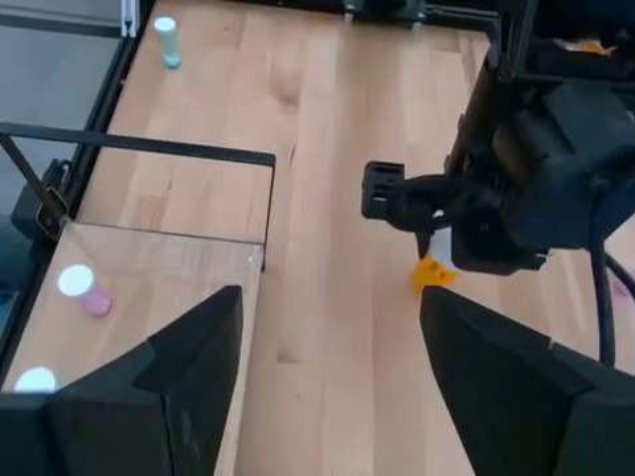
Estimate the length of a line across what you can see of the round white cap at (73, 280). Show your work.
Real size: about 2.6 cm
Edge pixels: (58, 280), (93, 280)
Size in pixels = 93 - 58 = 35 px
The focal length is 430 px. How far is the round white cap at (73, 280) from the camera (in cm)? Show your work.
Depth = focal length * real size / size in pixels = 430 * 2.6 / 35 = 31.9 cm
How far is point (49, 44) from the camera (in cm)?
173.2
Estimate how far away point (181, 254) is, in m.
0.41
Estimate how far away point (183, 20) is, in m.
0.64
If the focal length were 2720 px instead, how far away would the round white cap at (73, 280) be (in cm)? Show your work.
Depth = focal length * real size / size in pixels = 2720 * 2.6 / 35 = 202.1 cm
